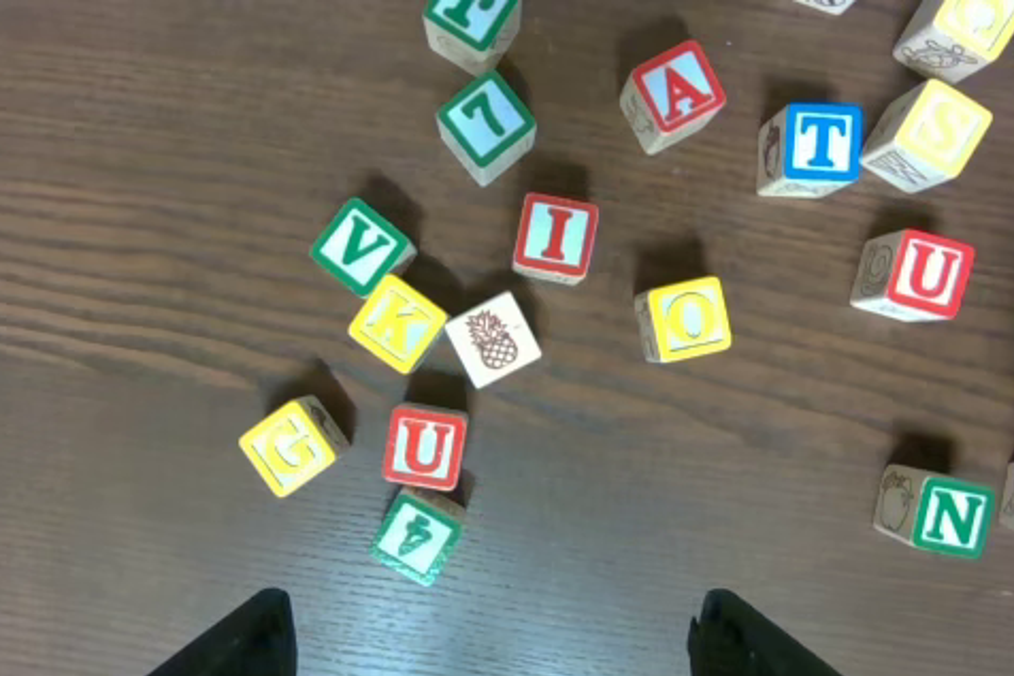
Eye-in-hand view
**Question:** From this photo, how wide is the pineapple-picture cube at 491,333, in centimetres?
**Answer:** 3.0

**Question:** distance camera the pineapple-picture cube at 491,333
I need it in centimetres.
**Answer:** 27.8

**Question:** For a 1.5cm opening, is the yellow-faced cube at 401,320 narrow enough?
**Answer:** no

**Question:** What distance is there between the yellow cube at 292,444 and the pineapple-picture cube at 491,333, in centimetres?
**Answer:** 9.2

